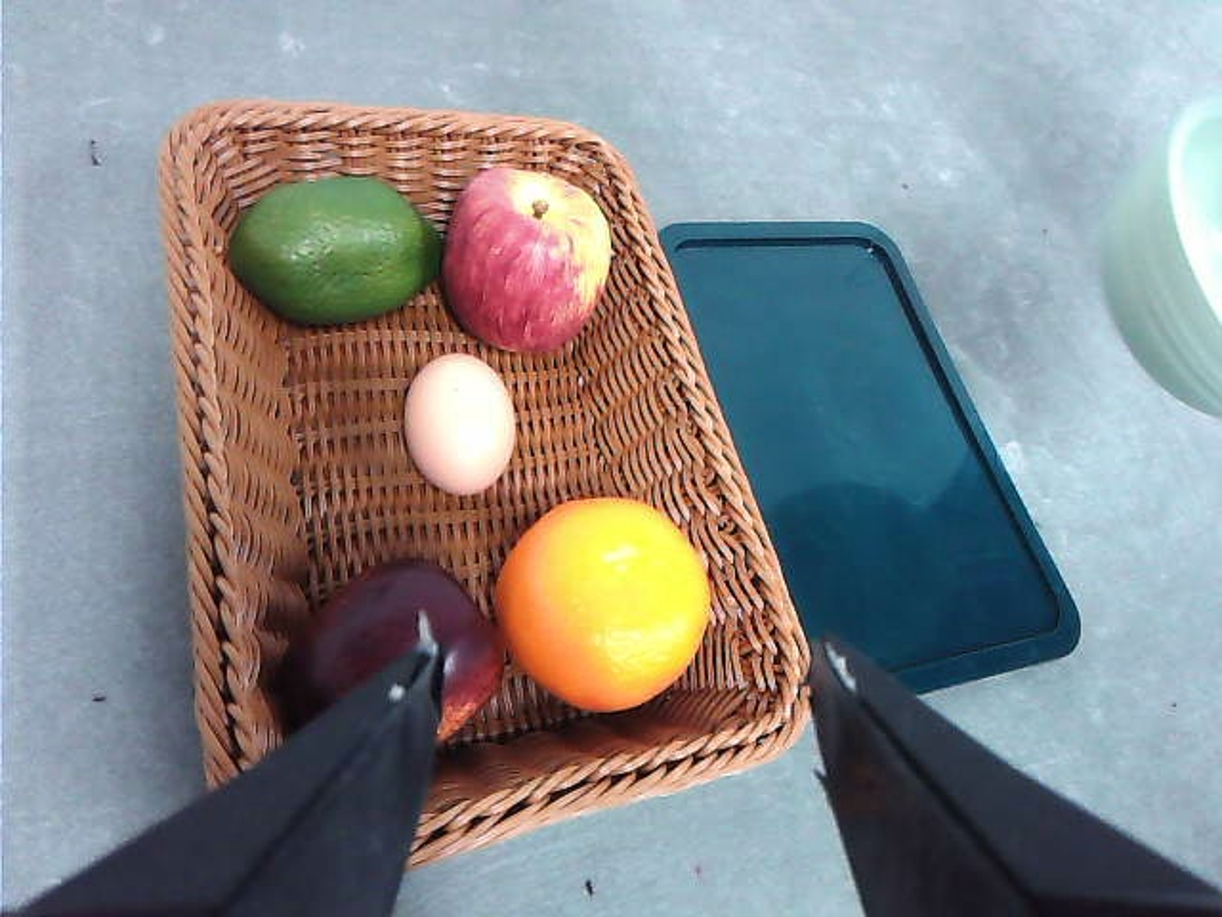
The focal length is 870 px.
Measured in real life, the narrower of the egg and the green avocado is the egg.
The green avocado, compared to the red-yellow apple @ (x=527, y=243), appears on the left side in the image.
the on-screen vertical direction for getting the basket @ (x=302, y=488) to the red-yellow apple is up
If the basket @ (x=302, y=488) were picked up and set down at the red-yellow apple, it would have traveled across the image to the right.
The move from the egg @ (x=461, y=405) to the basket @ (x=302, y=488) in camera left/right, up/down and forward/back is 6 cm to the left, 3 cm down and 0 cm forward.
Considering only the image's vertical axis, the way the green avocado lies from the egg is up.
